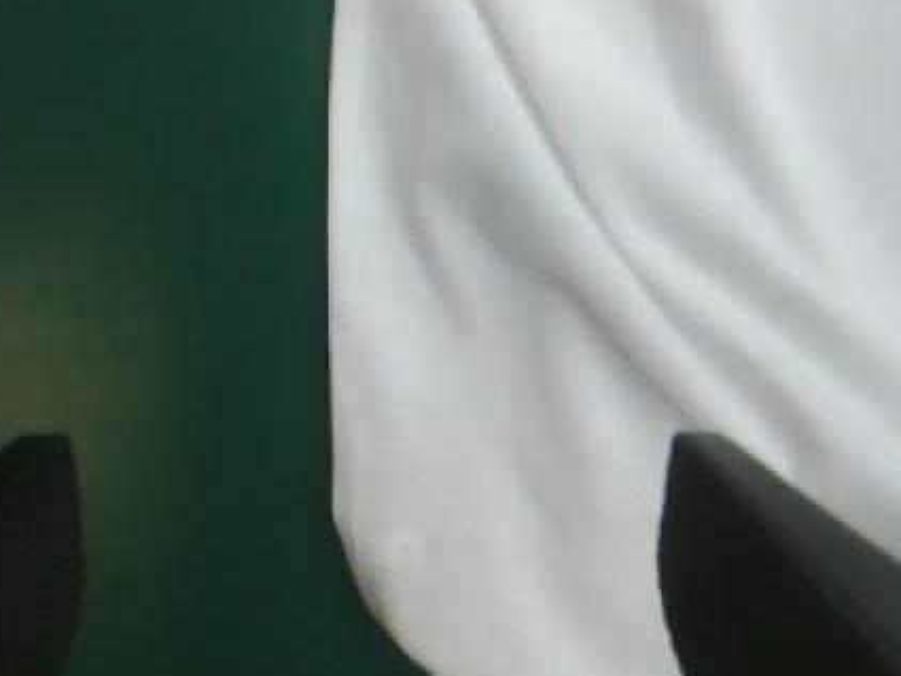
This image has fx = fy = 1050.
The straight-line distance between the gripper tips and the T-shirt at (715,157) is 0.169 meters.
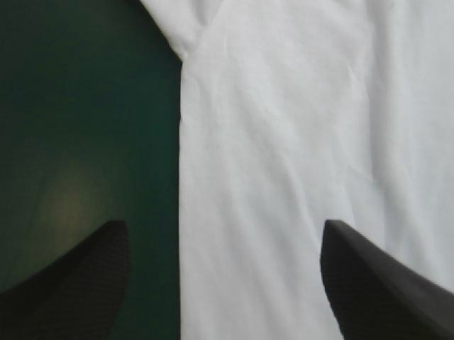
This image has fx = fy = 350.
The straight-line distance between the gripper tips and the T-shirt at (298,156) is 0.129 meters.
